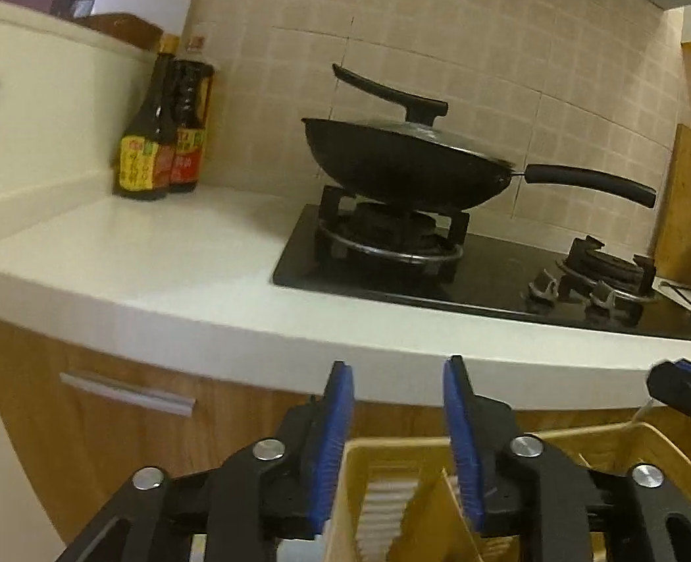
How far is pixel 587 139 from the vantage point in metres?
0.819

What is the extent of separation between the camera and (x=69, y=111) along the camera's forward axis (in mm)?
437

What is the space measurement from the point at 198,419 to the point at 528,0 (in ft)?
3.343

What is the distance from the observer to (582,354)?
0.341 m

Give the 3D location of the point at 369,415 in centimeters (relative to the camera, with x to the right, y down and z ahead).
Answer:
(1.9, 11.5, 33.3)

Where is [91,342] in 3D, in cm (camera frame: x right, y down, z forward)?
(-22.5, 5.4, 30.0)

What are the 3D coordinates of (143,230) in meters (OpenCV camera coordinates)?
(-0.258, -0.061, 0.463)

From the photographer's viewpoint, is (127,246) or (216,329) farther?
(127,246)

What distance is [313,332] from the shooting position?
0.309 metres

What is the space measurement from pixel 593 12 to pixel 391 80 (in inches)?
22.43

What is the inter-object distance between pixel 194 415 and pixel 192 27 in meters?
0.807

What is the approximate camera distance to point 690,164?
0.806m

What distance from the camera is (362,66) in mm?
772

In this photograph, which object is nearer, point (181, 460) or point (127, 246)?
point (181, 460)

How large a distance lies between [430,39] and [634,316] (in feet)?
2.247

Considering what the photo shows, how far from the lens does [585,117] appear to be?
0.800 metres

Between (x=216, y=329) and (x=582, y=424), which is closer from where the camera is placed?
(x=216, y=329)

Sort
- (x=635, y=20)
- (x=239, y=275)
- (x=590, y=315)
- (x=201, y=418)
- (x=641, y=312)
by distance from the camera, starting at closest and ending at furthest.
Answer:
(x=201, y=418)
(x=239, y=275)
(x=590, y=315)
(x=641, y=312)
(x=635, y=20)

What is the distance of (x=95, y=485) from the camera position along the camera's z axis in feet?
1.263

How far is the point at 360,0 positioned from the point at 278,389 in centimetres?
79.8

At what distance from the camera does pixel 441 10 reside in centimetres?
72.4

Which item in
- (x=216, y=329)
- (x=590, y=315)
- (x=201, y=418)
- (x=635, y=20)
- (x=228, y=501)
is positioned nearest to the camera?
(x=228, y=501)

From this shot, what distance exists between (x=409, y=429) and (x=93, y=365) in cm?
29.6
